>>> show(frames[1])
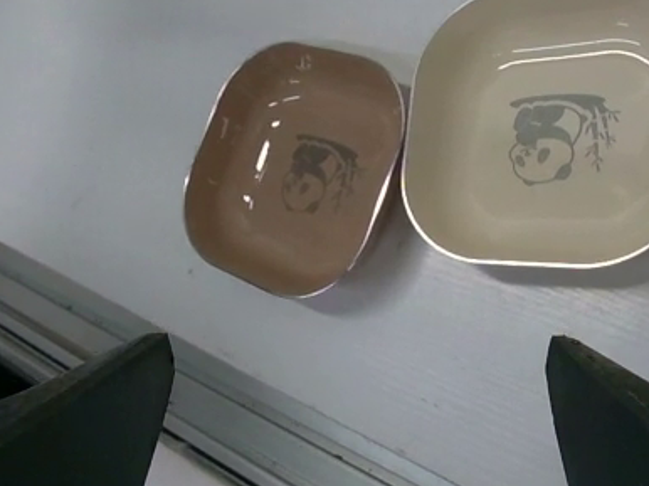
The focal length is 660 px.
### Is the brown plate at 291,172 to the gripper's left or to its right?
Left

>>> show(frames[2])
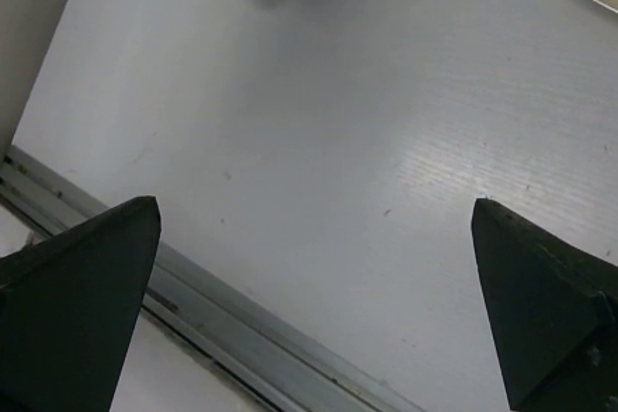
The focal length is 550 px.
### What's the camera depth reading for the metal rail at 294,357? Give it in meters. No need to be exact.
0.42 m

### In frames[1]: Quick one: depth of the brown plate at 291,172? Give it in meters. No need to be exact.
0.42 m

